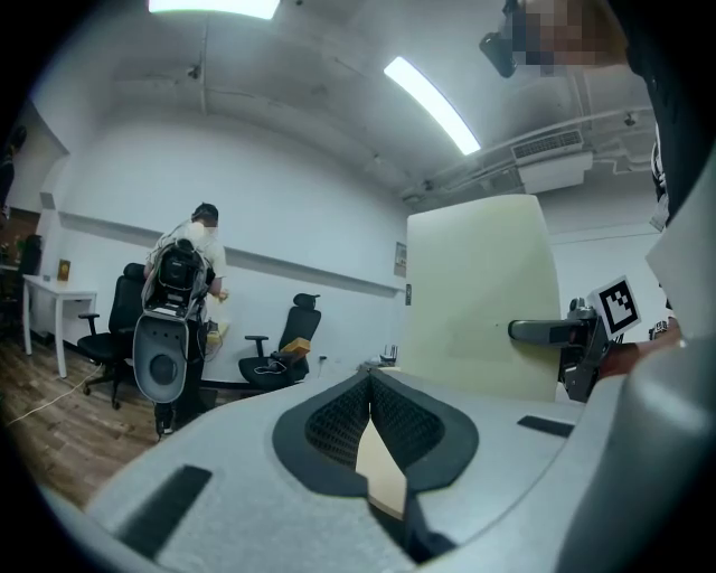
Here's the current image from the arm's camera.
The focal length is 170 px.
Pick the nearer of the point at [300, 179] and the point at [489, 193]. The point at [300, 179].
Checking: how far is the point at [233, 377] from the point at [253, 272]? 115 centimeters.
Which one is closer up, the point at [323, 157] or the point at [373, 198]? The point at [323, 157].
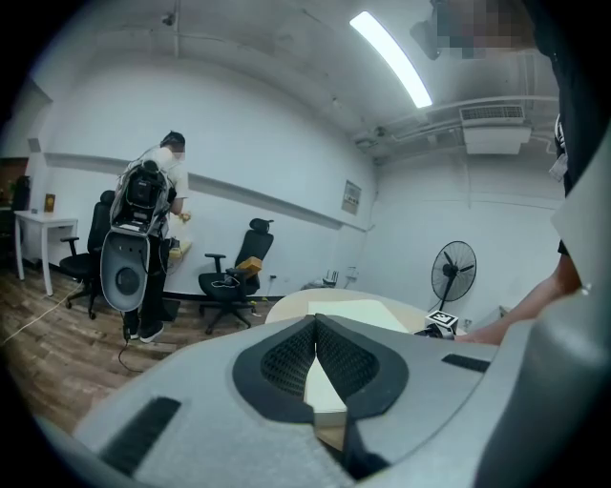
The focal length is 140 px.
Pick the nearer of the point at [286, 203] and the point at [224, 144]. The point at [224, 144].
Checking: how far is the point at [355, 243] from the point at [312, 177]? 144 centimeters.
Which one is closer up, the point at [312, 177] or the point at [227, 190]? The point at [227, 190].
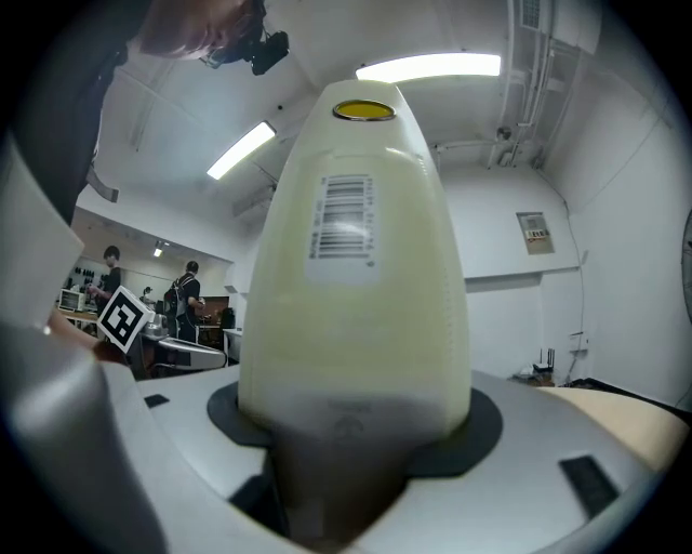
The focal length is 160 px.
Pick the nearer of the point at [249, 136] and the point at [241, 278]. The point at [249, 136].
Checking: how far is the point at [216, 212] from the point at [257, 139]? 220 centimeters.
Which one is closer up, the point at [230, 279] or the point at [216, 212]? The point at [216, 212].
